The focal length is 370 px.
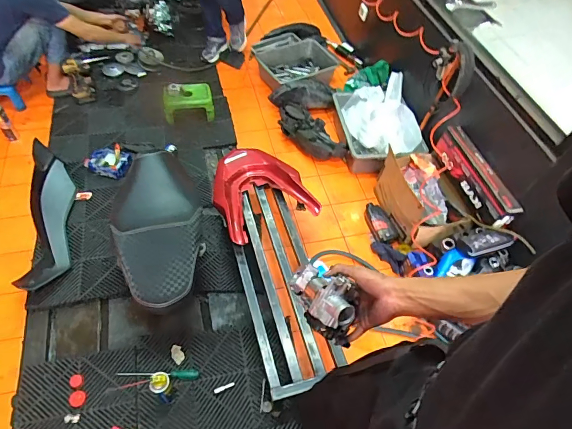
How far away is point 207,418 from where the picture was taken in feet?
4.320

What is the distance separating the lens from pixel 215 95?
2.414m

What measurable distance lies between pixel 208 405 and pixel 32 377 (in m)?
0.675

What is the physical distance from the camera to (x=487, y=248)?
1.561 meters

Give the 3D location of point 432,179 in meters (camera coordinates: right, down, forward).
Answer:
(0.664, -0.158, 1.742)

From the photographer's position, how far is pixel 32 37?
207.9 cm

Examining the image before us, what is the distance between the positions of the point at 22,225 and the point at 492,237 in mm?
2142

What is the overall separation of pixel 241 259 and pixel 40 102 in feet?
5.849

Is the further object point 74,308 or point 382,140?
point 382,140

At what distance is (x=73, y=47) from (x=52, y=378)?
6.793 ft

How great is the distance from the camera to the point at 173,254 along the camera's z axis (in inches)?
50.35

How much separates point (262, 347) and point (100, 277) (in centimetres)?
77.7

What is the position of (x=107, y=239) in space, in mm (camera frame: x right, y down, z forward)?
(-818, 116, 1669)

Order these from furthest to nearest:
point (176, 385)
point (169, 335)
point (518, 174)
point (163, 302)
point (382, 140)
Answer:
point (382, 140) → point (518, 174) → point (169, 335) → point (176, 385) → point (163, 302)

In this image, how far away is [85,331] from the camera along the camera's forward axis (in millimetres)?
1477

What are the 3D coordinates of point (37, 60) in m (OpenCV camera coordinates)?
(-1.506, -0.925, 2.230)

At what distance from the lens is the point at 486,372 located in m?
0.280

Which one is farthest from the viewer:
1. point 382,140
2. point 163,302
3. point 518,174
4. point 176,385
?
point 382,140

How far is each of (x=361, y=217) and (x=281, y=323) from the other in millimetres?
823

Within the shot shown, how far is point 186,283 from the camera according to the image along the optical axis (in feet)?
4.067

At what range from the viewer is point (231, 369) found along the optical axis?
4.655 feet

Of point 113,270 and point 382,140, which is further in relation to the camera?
point 382,140

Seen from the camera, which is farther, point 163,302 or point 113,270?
point 113,270
